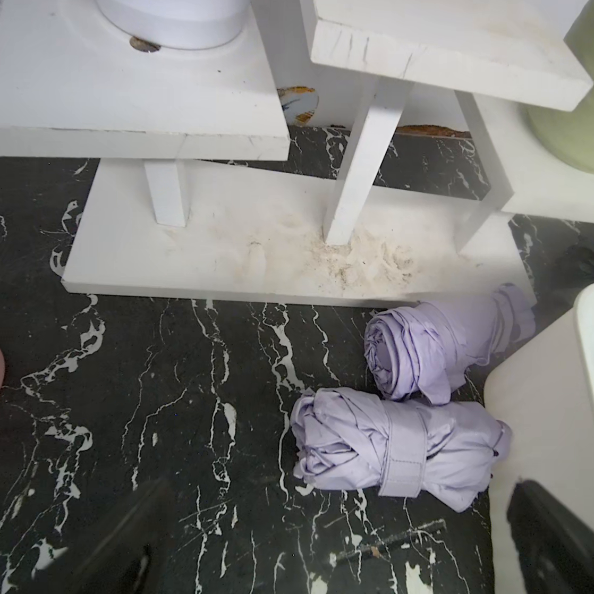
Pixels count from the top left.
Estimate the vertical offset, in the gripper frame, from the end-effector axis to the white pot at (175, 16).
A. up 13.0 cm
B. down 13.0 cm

A. up 13.0 cm

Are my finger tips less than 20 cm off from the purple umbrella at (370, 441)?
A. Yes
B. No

A. Yes

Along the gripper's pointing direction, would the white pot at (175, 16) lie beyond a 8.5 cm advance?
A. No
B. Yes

B. Yes

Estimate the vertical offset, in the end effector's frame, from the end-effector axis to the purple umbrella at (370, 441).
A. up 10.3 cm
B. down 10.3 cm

B. down 10.3 cm

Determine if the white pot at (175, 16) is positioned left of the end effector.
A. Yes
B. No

A. Yes

